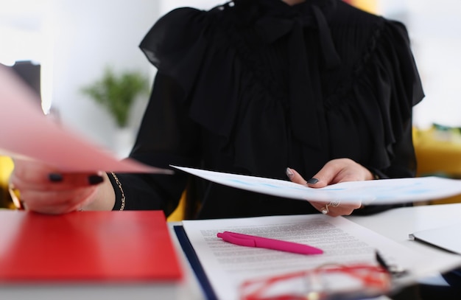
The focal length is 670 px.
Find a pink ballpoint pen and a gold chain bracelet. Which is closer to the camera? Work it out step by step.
Pink ballpoint pen: pixel (268, 243), depth ≈ 79.6 cm
Gold chain bracelet: pixel (121, 190), depth ≈ 103.7 cm
Compare the depths: 79.6 < 103.7
Closer: pink ballpoint pen
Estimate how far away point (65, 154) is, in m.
0.718
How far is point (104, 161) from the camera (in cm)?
71.2
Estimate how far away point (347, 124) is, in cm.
127.0
